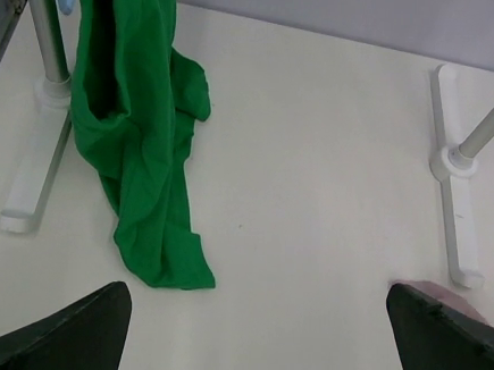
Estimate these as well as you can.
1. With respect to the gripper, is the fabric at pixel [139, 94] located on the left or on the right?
left
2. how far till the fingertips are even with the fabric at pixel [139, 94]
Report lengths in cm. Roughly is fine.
24cm
